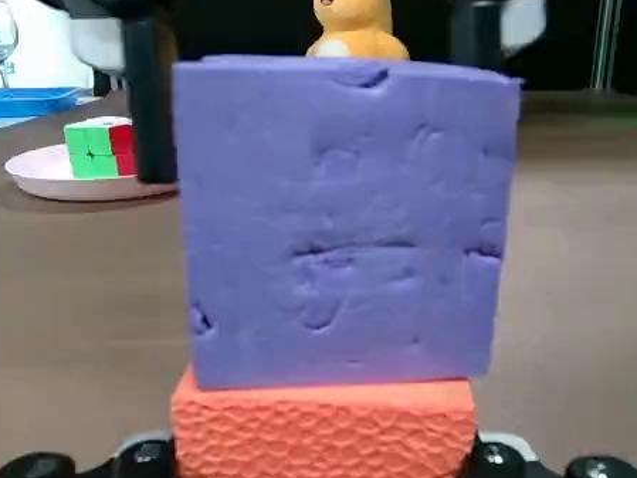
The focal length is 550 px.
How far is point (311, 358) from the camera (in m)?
0.098
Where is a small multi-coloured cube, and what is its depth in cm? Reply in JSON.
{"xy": [95, 143], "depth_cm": 46.4}
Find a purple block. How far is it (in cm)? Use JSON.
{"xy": [342, 220], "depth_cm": 9.1}
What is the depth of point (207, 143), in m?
0.086
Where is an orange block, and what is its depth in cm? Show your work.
Position in the image: (322, 431)
Endpoints: (176, 460), (464, 460)
Span in pixels = 464 - 176 = 288 px
Real span: about 5.4 cm
Distance = focal length * real span / span in pixels = 550 * 5.4 / 288 = 10.3 cm
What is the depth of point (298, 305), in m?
0.095
